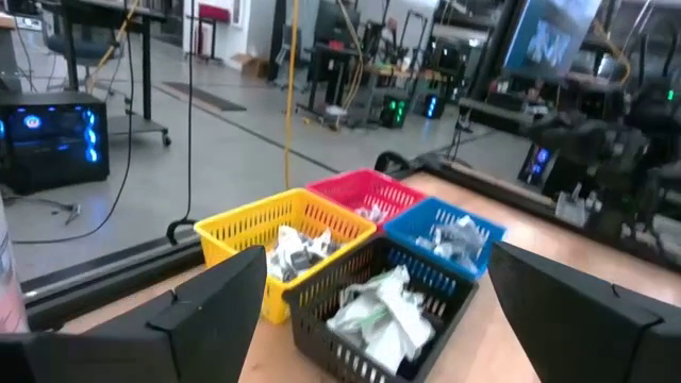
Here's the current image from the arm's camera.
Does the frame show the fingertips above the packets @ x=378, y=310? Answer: Yes.
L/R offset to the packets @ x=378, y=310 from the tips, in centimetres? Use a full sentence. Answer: For the fingers to line up with the packets @ x=378, y=310, the hand should shift 1.9 centimeters right.
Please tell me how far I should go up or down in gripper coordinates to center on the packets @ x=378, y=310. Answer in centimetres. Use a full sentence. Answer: The TCP, moving up or down in the gripper's frame to center on the packets @ x=378, y=310, needs to go 13.5 centimeters down.
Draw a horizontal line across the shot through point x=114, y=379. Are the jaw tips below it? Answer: No.
